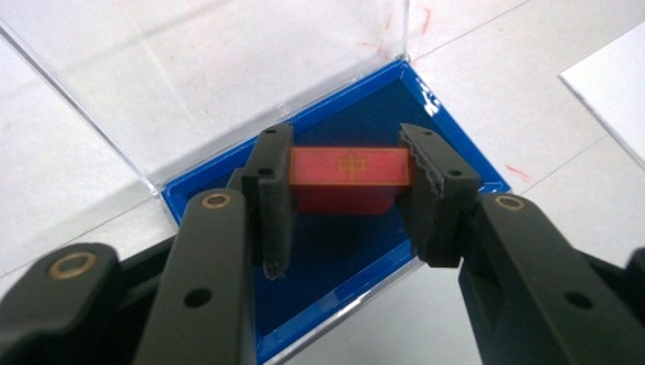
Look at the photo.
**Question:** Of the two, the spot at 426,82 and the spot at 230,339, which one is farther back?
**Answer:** The spot at 426,82.

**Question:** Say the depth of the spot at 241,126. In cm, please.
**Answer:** ~16.9 cm.

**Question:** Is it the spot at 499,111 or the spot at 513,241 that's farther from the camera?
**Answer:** The spot at 499,111.

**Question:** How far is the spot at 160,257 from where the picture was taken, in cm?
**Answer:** ~7.5 cm.

